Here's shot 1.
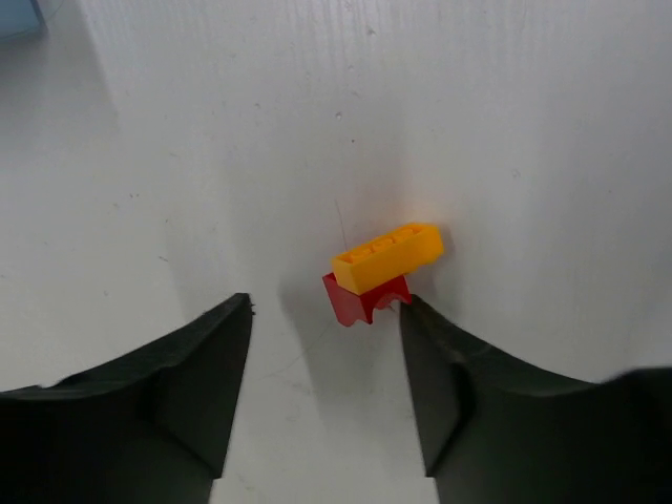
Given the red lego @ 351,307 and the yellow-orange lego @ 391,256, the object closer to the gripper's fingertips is the red lego.
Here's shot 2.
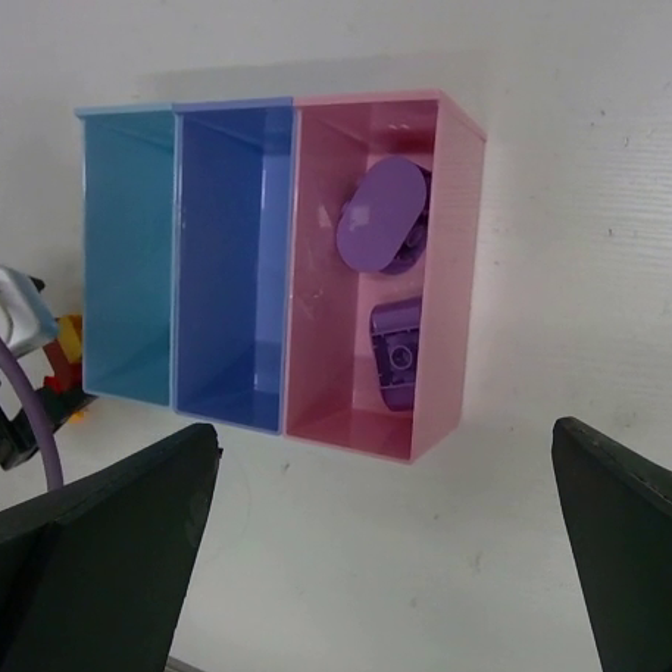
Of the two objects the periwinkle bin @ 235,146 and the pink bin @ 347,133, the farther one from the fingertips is the periwinkle bin.
